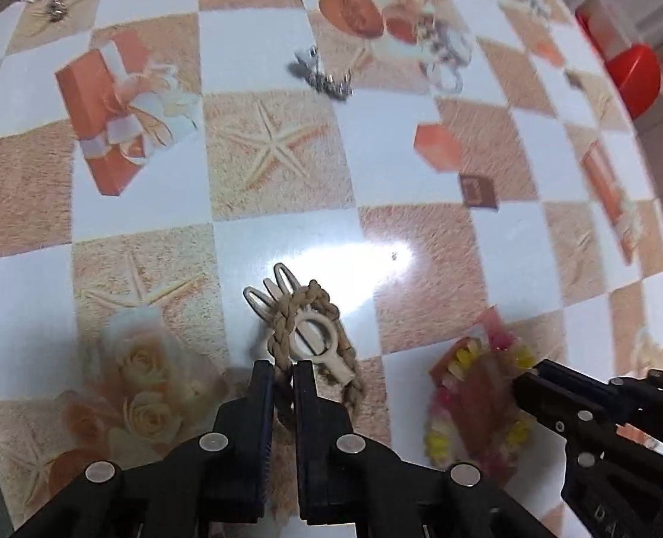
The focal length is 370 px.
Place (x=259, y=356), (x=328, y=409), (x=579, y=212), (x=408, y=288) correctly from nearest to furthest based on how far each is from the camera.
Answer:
(x=328, y=409) < (x=259, y=356) < (x=408, y=288) < (x=579, y=212)

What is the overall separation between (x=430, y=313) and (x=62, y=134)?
0.196 metres

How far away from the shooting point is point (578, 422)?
114 millimetres

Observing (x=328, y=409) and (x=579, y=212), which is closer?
(x=328, y=409)

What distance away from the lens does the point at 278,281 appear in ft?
0.486

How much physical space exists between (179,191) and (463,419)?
17.0 cm

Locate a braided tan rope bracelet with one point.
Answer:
(321, 341)

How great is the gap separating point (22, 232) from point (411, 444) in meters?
0.203

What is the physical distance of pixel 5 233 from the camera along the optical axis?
117 mm

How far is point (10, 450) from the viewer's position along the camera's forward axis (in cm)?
10.1

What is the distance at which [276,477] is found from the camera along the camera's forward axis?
134mm

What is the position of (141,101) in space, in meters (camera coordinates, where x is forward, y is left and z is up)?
(0.145, 0.089, 0.082)

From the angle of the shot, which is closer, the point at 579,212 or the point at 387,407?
the point at 387,407

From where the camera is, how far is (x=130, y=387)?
124 millimetres

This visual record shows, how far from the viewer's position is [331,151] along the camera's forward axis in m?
0.166

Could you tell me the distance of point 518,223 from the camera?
0.630 feet

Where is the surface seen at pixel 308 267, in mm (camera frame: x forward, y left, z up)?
(153, 10, 1)

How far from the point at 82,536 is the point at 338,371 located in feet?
0.364
